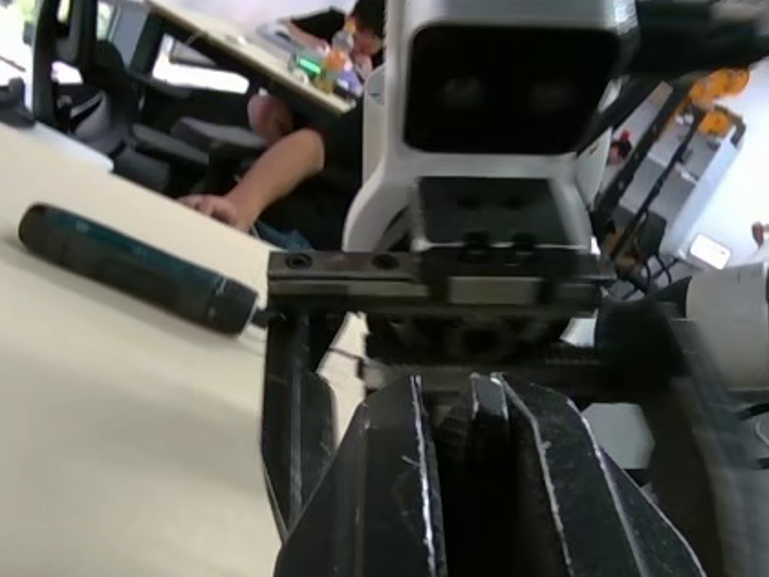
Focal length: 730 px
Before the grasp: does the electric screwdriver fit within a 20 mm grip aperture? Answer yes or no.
No
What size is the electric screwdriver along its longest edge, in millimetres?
169
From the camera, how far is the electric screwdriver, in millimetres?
501
